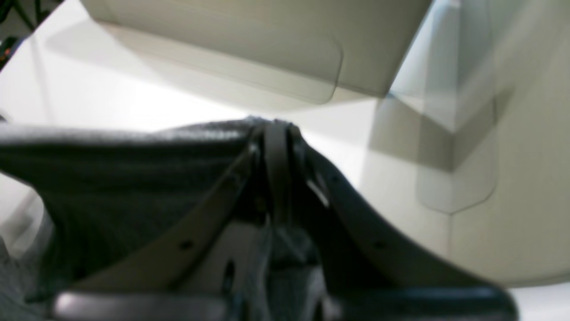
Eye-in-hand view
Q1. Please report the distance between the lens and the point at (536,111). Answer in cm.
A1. 29.0 cm

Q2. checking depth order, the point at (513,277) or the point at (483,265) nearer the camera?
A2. the point at (513,277)

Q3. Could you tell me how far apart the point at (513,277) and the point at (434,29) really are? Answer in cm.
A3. 58.6 cm

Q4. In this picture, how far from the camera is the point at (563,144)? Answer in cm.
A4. 24.0 cm

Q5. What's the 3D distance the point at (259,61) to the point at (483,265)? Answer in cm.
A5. 50.6 cm

